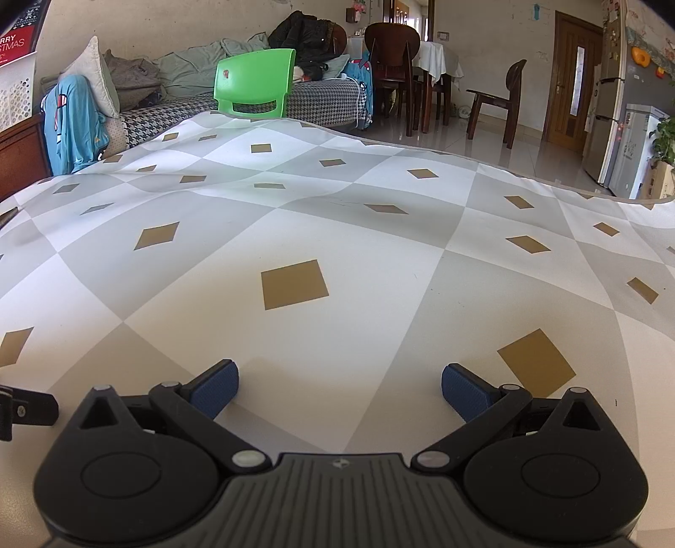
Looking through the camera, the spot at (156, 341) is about 170 mm away.
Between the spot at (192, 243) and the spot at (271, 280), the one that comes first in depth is the spot at (271, 280).
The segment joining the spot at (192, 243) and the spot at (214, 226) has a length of 34 mm.
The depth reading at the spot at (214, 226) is 285 mm.
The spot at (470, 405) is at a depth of 105 mm.
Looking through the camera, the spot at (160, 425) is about 73 mm away.
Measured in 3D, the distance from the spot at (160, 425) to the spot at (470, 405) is 105 mm.
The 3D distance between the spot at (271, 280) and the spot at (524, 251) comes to 244 mm.
